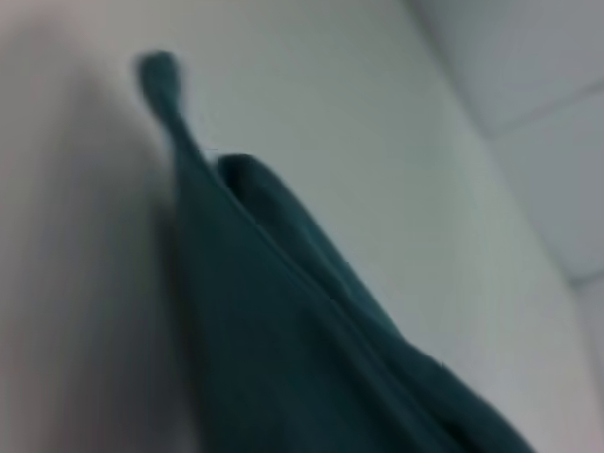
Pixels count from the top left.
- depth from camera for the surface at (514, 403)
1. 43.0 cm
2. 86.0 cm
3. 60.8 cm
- 3
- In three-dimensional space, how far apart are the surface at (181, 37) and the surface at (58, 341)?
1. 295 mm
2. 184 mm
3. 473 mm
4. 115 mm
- 2
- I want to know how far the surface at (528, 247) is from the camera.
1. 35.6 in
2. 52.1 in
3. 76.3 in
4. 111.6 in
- 1
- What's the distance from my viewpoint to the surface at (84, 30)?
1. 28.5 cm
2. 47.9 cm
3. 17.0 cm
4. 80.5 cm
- 1
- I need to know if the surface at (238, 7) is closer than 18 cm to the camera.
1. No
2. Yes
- 1
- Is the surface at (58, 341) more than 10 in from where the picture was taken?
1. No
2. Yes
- 1
